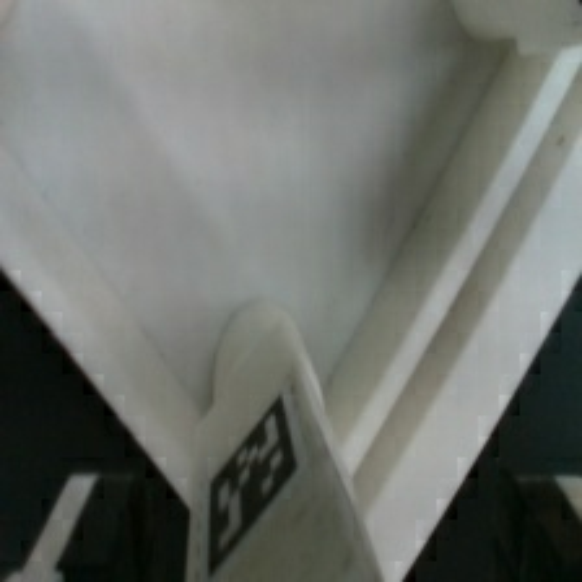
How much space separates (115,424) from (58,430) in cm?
1.8

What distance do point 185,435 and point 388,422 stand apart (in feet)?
0.21

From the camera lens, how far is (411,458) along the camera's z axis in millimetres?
133

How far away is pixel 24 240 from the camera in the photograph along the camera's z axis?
0.11m

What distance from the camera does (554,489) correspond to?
77 millimetres

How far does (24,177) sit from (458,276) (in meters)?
0.14

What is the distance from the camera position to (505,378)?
0.440 feet

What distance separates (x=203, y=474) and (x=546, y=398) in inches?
5.84

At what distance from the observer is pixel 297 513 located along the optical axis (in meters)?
0.07

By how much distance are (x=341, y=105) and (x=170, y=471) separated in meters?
0.09

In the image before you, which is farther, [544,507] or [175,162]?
[175,162]

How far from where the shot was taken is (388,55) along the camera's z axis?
0.465 feet

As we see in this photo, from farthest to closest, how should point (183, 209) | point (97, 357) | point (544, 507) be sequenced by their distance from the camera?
point (183, 209)
point (97, 357)
point (544, 507)

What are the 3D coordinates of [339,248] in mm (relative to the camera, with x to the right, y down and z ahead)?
(16, -8, 148)

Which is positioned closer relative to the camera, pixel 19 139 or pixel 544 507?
pixel 544 507

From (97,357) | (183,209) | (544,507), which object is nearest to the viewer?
(544,507)

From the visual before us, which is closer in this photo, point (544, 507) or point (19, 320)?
point (544, 507)

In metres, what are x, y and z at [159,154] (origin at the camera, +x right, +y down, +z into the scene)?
(-0.044, -0.024, 0.133)

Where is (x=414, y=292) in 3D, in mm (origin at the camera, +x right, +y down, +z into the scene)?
(40, 1, 137)

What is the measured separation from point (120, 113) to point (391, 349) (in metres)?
0.10

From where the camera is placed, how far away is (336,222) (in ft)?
0.48

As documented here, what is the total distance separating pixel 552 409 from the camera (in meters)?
0.17

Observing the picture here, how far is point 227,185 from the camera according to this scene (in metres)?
0.14
